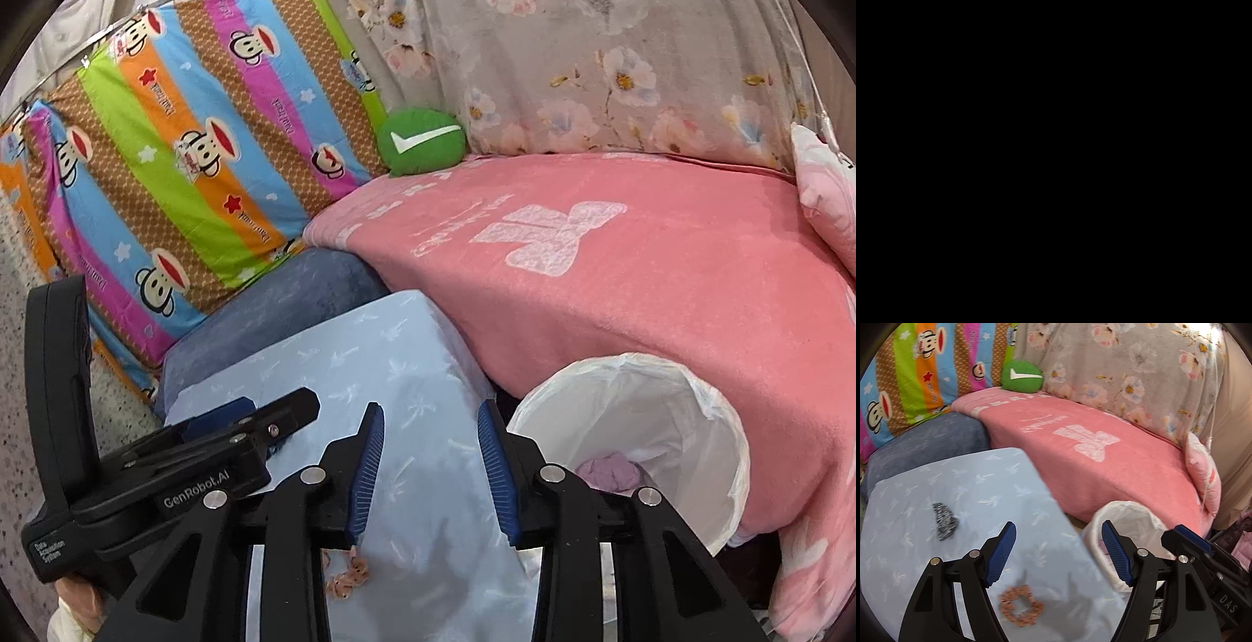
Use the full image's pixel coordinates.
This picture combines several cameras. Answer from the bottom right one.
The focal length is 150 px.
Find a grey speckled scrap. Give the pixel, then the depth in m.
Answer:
(944, 520), 0.249 m

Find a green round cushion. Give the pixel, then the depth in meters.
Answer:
[1021, 376], 0.945 meters

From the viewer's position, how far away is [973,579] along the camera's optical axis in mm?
55

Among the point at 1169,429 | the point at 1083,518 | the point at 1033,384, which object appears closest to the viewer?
the point at 1083,518

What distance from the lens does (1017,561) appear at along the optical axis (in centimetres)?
24.7

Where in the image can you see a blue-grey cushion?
[923,443]

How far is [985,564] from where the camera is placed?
0.070 metres

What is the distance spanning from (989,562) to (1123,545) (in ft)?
0.275

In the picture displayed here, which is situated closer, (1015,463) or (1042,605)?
(1042,605)

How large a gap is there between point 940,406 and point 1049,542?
3.448 feet

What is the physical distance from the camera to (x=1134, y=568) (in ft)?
0.225

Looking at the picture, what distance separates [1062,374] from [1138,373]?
558 mm

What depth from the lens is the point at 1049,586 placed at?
223mm

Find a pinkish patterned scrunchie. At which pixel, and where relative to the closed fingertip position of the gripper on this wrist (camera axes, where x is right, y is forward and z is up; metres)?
(1020,604), offset (-0.065, 0.056, -0.170)

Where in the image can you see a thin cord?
(1215, 397)

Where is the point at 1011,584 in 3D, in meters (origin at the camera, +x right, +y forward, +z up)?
(-0.084, 0.212, -0.176)

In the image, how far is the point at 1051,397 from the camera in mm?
1004

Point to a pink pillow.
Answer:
[1203, 475]

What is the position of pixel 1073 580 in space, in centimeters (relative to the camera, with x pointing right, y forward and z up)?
(2.6, 23.6, -18.0)

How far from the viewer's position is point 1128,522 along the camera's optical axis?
0.427 metres

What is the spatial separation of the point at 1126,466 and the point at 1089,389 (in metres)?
0.734

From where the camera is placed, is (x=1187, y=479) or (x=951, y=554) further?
(x=1187, y=479)

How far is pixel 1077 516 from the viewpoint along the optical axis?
21.52 inches
